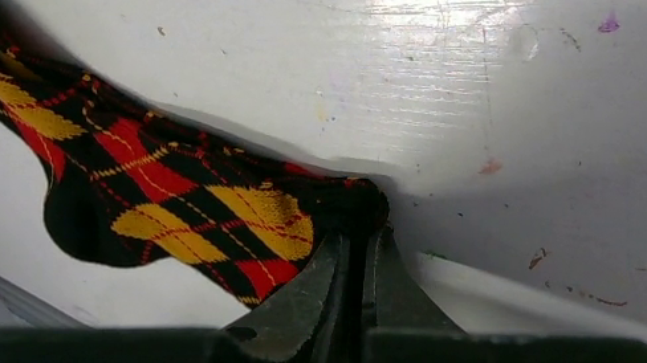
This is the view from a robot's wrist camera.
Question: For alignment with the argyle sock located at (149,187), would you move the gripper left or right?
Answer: left

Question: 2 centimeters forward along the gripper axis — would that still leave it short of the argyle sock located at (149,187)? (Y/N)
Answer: Y

